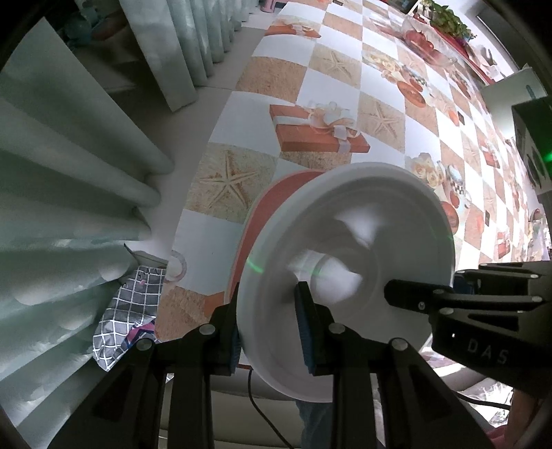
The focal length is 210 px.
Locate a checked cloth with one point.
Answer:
(128, 311)

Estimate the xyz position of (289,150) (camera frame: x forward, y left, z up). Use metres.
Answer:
(0.157, -0.014, 0.065)

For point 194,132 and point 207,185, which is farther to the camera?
point 194,132

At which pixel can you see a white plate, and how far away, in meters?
(348, 273), 0.125 meters

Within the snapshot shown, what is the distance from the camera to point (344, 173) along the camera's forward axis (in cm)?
8.0

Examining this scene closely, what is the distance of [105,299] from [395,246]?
65.2cm

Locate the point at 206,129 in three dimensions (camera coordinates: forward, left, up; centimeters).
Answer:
(68.5, 24.0, 38.3)

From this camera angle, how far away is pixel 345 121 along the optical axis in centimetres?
16.3

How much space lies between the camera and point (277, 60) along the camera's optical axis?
0.545 ft

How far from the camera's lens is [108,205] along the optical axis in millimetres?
394

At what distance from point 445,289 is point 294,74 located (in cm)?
21.6

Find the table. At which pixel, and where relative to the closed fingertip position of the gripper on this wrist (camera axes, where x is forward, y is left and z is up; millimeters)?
[345, 86], offset (37, -75, 183)

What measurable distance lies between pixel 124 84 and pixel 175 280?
119.9 cm

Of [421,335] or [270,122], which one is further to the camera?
[270,122]

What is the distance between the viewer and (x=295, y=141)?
0.158 meters

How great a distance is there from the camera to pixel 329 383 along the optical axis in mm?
86

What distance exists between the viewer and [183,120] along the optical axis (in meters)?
0.681

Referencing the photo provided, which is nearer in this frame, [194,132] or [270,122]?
[270,122]

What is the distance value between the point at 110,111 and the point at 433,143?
1.659 feet

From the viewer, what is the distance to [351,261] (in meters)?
0.124
